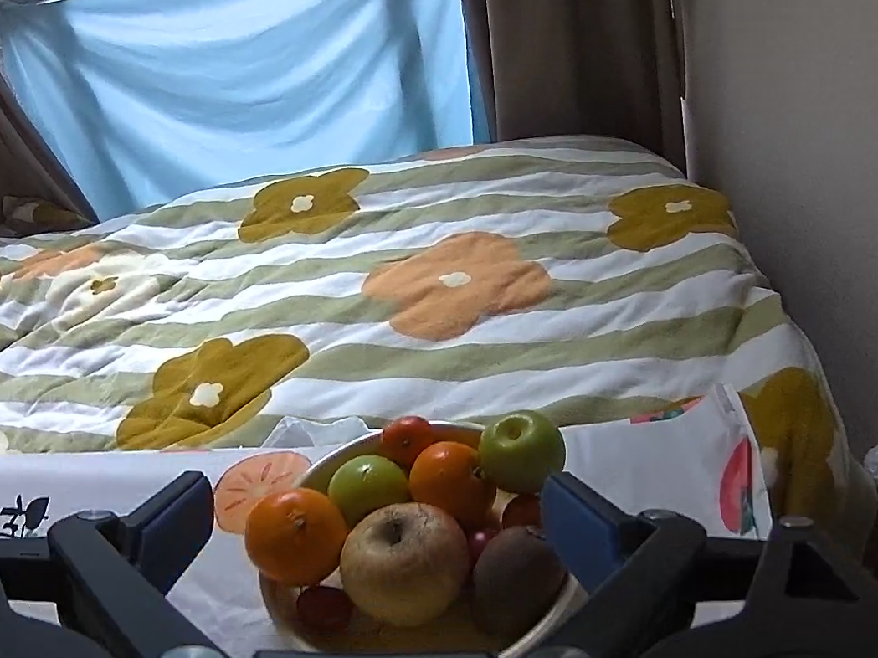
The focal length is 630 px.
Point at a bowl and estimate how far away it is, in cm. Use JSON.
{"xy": [450, 633], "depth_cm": 32.6}
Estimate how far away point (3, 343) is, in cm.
113.5
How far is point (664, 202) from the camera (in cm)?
101.1
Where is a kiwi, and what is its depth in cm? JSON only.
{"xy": [521, 573], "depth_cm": 31.7}
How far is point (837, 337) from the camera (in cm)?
83.1
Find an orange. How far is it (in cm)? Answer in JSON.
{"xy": [292, 531], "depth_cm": 34.1}
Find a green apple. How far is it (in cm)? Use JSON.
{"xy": [521, 448], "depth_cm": 35.7}
